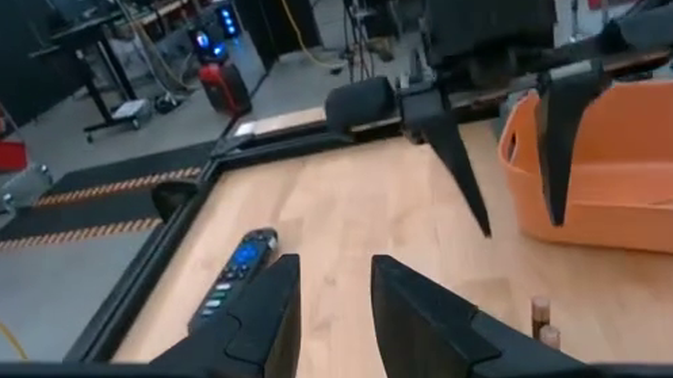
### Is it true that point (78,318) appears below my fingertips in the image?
Yes.

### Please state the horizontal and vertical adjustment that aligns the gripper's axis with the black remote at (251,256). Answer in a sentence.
In the gripper's frame, pointing the fingers straight at the black remote at (251,256) calls for a shift of 6.3 cm left and 14.7 cm down.

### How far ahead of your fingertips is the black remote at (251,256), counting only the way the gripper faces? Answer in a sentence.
Along the tool axis, the black remote at (251,256) sits beyond the tool tip by 28.7 cm.

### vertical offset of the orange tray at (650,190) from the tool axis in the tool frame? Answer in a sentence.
The gripper's vertical error to the orange tray at (650,190), expressed in its own frame, is 6.6 cm down.

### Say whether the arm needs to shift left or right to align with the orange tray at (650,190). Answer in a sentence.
To center on the orange tray at (650,190), the arm must translate right.

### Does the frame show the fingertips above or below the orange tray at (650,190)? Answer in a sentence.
In the frame, the fingertips are below the orange tray at (650,190).

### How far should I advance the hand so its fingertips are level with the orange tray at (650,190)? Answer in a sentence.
The forward distance from the fingertips along the gripper's pointing direction to the orange tray at (650,190) is 25.1 cm.

